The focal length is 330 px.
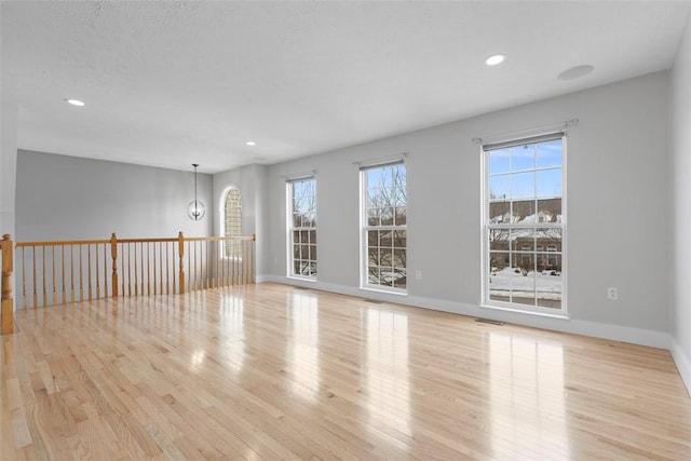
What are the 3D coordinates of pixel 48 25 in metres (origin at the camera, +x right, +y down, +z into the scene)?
(-1.95, -1.35, 2.18)

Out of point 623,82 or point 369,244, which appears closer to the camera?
point 623,82

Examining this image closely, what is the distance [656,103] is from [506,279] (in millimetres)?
2122

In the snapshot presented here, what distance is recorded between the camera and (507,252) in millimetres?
3869

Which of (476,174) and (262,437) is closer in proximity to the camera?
(262,437)

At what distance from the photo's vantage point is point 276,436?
67.4 inches

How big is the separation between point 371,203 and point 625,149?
3115 mm

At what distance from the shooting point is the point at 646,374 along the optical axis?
2426 mm

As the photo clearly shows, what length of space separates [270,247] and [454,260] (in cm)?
405

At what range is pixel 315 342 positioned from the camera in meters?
3.14

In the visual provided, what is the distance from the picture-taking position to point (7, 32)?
2.26 metres

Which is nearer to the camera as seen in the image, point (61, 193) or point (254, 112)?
point (254, 112)

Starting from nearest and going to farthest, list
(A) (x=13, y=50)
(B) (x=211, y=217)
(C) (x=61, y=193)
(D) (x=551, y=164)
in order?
(A) (x=13, y=50), (D) (x=551, y=164), (C) (x=61, y=193), (B) (x=211, y=217)

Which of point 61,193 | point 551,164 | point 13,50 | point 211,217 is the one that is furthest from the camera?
point 211,217

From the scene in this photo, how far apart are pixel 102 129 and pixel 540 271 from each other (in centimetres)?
570

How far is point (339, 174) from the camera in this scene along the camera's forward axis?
5.62 meters

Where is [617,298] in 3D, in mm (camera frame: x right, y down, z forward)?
(2565, 643, 3139)

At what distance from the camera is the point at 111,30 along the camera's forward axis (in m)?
2.24

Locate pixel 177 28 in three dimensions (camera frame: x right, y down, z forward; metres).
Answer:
(-1.13, -1.35, 2.23)

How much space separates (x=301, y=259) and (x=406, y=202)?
2.64 meters

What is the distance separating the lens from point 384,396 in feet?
6.95

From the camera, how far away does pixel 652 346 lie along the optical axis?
2.95 m

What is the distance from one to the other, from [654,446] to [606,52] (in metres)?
2.67
